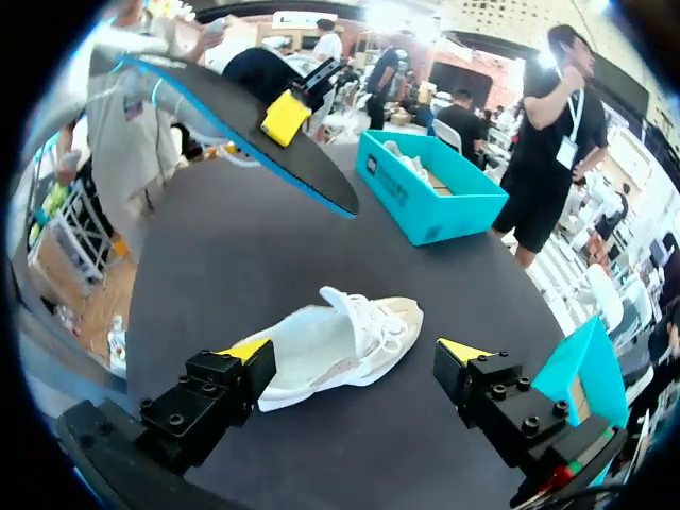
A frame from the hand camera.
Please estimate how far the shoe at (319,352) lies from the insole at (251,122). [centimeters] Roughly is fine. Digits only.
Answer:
24
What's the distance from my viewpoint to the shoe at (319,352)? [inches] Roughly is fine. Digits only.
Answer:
10
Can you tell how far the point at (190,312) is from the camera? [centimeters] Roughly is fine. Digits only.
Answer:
31
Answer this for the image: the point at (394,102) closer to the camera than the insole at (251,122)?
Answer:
No.
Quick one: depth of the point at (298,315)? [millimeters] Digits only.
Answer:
250
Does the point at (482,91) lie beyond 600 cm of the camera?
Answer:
No.
